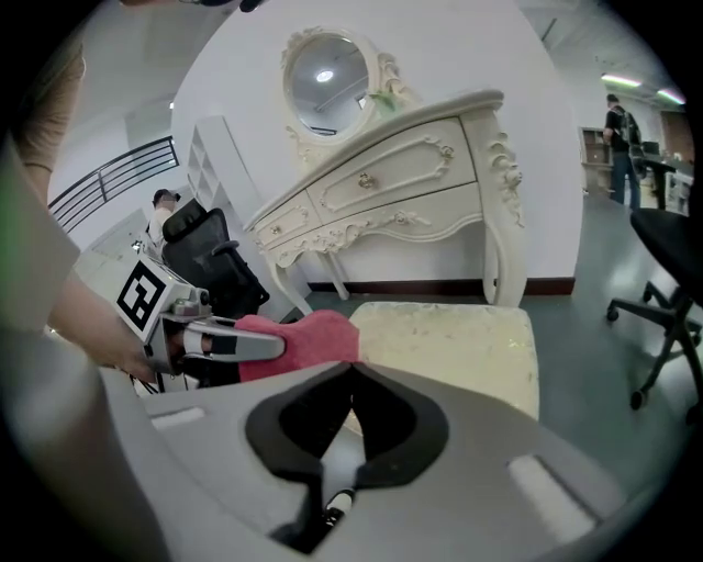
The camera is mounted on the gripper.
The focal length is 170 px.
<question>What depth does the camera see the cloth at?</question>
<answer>About 201 millimeters from the camera.</answer>
